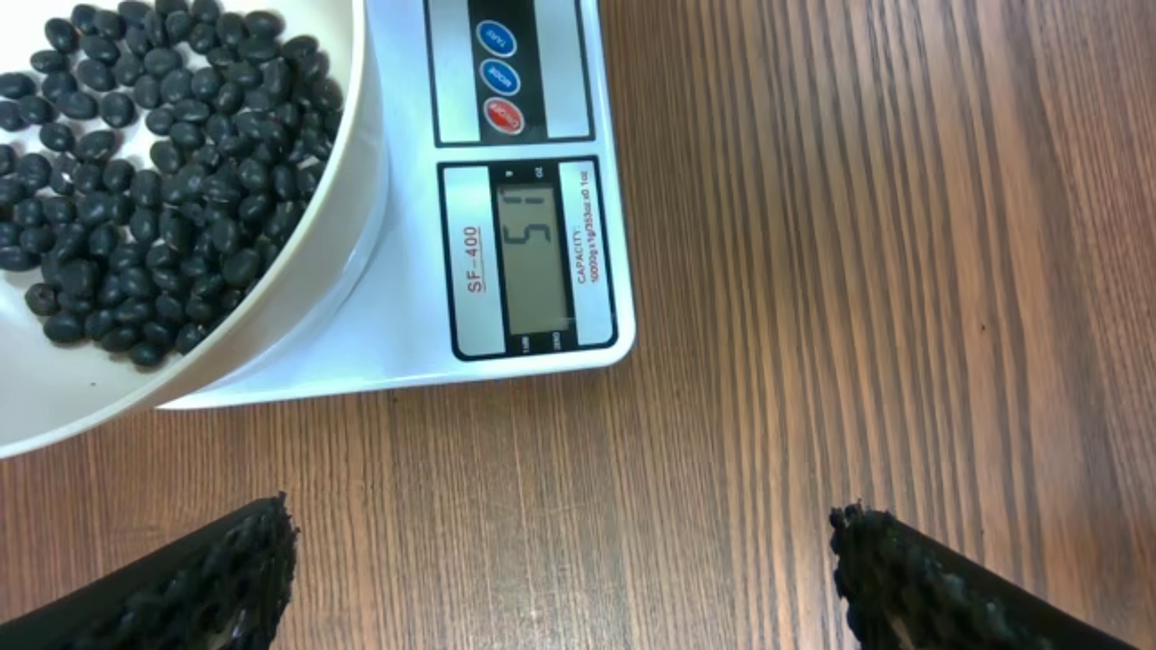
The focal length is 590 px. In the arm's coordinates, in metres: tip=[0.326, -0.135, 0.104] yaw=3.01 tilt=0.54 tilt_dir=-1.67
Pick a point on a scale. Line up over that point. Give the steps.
Scale: pixel (483, 295)
Spot straight below the gripper: (582, 445)
Error right in the image ≈ -0.034 m
Error up in the image ≈ 0.052 m
Image right, in the arm's axes = (cos(yaw), sin(yaw)) = (cos(3.01), sin(3.01)) = (-0.991, 0.131)
Image up, in the arm's axes = (-sin(yaw), cos(yaw)) = (-0.131, -0.991)
Move = error right × image right + error up × image up = -0.034 × (-0.991, 0.131) + 0.052 × (-0.131, -0.991) = (0.027, -0.056) m
Goal = tip + move = (0.326, -0.135) + (0.027, -0.056) = (0.353, -0.191) m
Length of the move = √(0.027² + (-0.056)²) = 0.062 m
Already lined up (within 0.02 m)? 0.062 ≥ 0.02, so no
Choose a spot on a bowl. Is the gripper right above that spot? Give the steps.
Bowl: pixel (69, 385)
Spot straight below the gripper: (582, 445)
Error right in the image ≈ -0.142 m
Error up in the image ≈ 0.021 m
Image right, in the arm's axes = (cos(yaw), sin(yaw)) = (cos(3.01), sin(3.01)) = (-0.991, 0.131)
Image up, in the arm's axes = (-sin(yaw), cos(yaw)) = (-0.131, -0.991)
Move = error right × image right + error up × image up = -0.142 × (-0.991, 0.131) + 0.021 × (-0.131, -0.991) = (0.138, -0.039) m
Goal = tip + move = (0.326, -0.135) + (0.138, -0.039) = (0.464, -0.174) m
Length of the move = √(0.138² + (-0.039)²) = 0.143 m
Lined up (within 0.02 m)? 0.143 ≥ 0.02, so no
